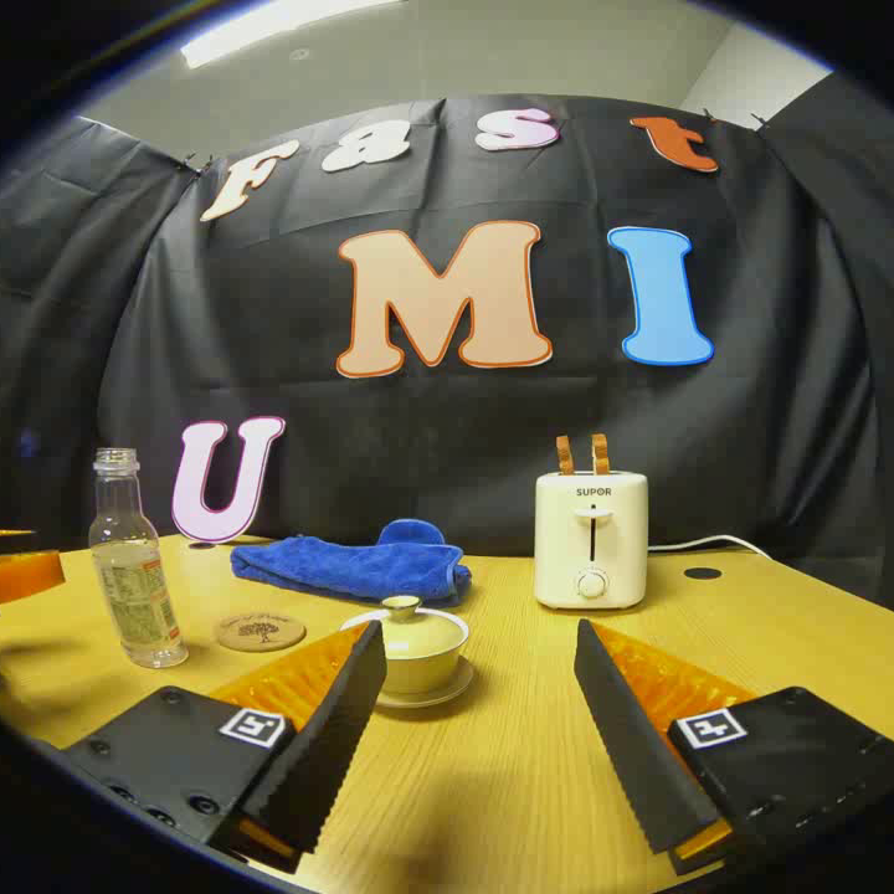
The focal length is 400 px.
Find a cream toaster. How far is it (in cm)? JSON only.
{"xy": [590, 540], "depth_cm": 40.6}
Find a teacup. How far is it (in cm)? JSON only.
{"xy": [417, 646], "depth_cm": 22.1}
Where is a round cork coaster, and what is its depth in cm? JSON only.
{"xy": [261, 631], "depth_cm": 31.4}
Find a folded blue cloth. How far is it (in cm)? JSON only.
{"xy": [352, 565], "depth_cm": 49.0}
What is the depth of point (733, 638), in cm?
28.6
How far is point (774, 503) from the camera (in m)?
0.564
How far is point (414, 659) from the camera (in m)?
0.210
